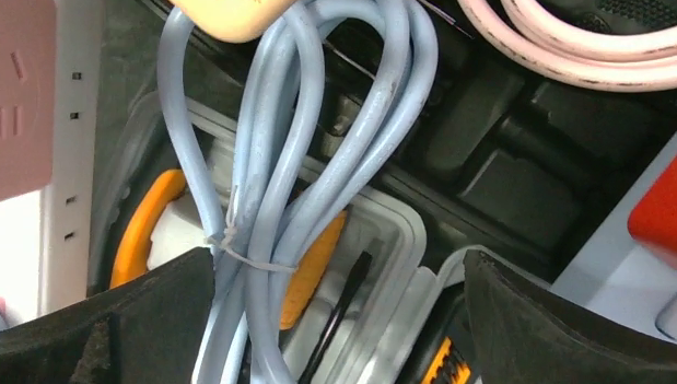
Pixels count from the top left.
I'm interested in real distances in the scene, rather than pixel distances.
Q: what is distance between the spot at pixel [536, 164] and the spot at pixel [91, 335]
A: The Euclidean distance from the spot at pixel [536, 164] to the spot at pixel [91, 335] measures 14.1 centimeters.
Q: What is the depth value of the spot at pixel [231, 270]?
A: The depth of the spot at pixel [231, 270] is 15.1 centimeters.
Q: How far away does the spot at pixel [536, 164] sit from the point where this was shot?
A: The scene depth at the spot at pixel [536, 164] is 16.2 centimeters.
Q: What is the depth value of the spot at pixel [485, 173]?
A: The spot at pixel [485, 173] is at a depth of 16.4 centimeters.
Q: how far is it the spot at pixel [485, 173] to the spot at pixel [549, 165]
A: A straight line from the spot at pixel [485, 173] to the spot at pixel [549, 165] would be 2.2 centimeters long.
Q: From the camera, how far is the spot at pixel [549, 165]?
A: In camera coordinates, the spot at pixel [549, 165] has a depth of 16.2 centimeters.
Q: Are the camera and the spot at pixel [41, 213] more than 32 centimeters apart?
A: nope
